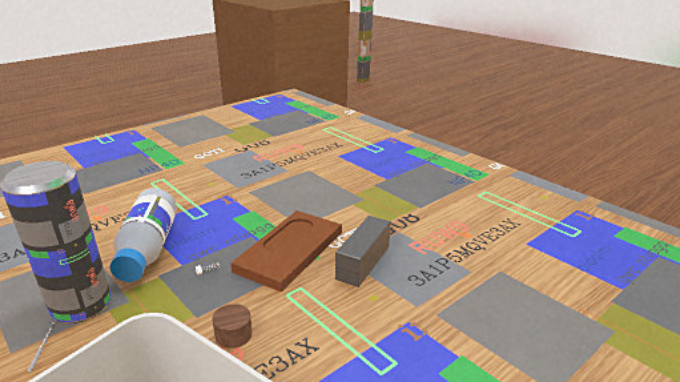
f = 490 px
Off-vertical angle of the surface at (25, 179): 90 deg
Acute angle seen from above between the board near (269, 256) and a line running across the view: 61 deg
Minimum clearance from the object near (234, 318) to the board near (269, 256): 5.1 cm
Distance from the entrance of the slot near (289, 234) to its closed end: 0.4 cm
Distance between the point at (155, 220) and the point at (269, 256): 12.3 cm
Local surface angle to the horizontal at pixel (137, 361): 90 deg
